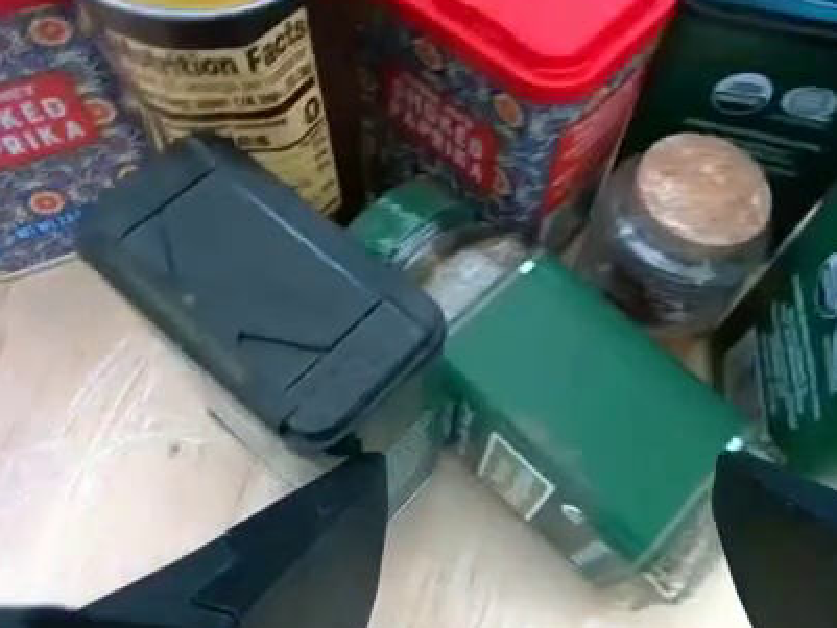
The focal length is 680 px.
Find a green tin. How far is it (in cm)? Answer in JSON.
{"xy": [587, 430], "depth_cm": 13.7}
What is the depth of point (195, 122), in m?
0.124
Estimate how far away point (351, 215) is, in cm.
18.0
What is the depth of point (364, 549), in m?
0.093
